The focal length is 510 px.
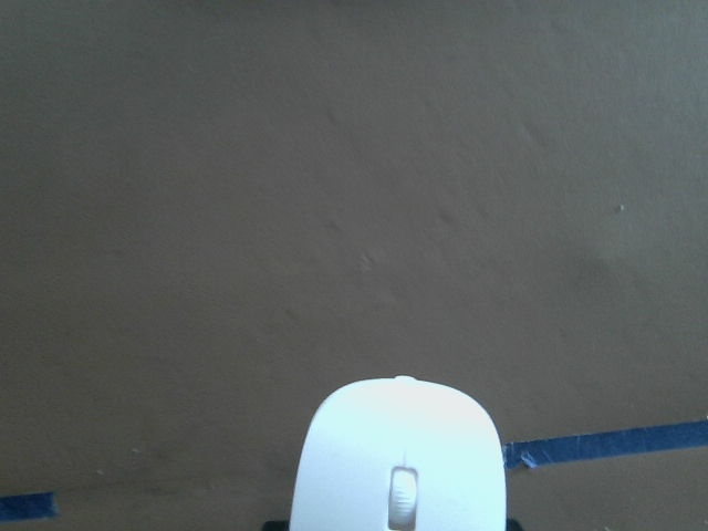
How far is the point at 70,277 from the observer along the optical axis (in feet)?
0.620

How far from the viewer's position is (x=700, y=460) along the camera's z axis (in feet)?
0.633

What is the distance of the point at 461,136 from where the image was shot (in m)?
0.187

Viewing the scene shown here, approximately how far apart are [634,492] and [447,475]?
11.4 cm

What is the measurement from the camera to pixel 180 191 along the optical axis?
187 mm

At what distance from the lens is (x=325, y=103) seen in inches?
7.31

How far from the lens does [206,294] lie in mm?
190

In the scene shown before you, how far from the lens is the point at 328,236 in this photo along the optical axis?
0.189m

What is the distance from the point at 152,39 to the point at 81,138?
0.044m

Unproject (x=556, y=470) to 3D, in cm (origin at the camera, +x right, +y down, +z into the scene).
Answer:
(7.6, 7.6, 19.3)

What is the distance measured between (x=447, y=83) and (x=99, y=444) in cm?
18.5

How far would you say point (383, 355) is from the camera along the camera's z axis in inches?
7.53

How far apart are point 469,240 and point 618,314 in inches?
2.45

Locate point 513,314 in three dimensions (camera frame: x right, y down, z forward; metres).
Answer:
(0.059, 0.017, 0.191)

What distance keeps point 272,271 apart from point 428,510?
3.95 inches

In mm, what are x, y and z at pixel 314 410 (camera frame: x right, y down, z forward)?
(-15, 53, 192)

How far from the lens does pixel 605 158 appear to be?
0.187m

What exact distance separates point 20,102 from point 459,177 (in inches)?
6.35
